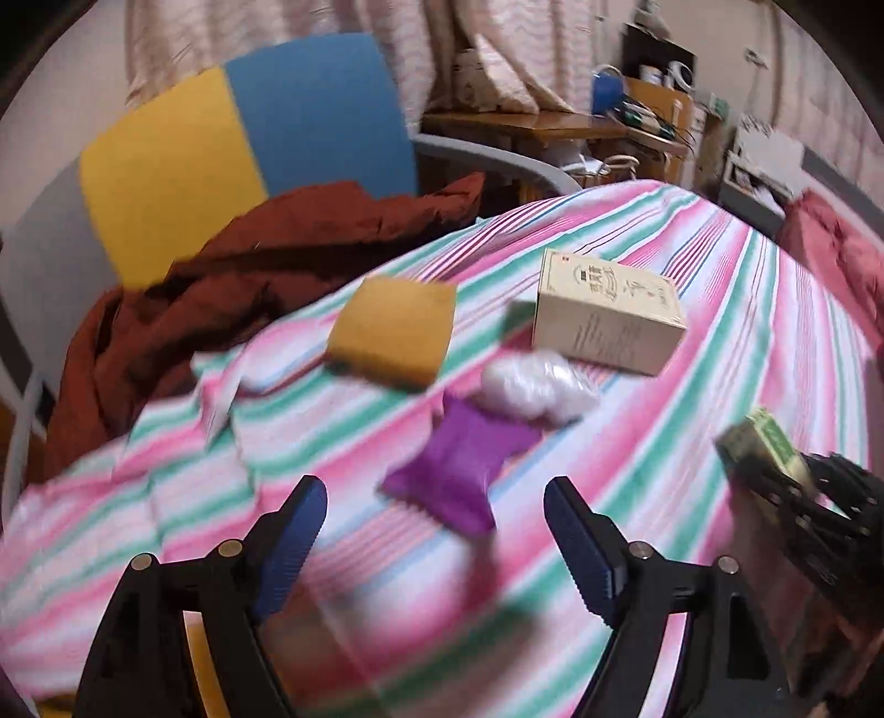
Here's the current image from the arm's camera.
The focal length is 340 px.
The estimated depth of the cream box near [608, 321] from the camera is 0.179 m.
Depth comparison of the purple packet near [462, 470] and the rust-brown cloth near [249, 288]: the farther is the rust-brown cloth.
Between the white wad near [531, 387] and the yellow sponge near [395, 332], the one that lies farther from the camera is the yellow sponge.
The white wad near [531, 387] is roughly 0.037 m across.
